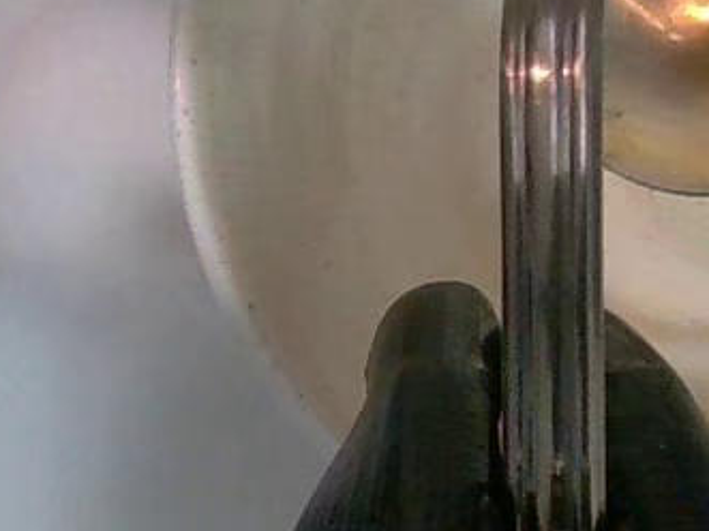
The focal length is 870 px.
In terms of depth, which comes first from the camera: the point at column 187, row 495 or the fork handle at column 551, row 251? The fork handle at column 551, row 251
Could you figure out which of the point at column 510, row 457 and the point at column 367, row 63 is farther away? The point at column 367, row 63
Please identify which of the point at column 508, row 433 and the point at column 423, row 131 is nearest the camera. The point at column 508, row 433
How far apart, point to point, are the point at column 577, row 444 and the point at column 187, row 495? Roughly is fine. 11 cm
The point at column 110, row 388 is how far from the camera? Roughly is fine. 17 cm
Range to the point at column 577, row 444? Roughly is fine. 6 cm
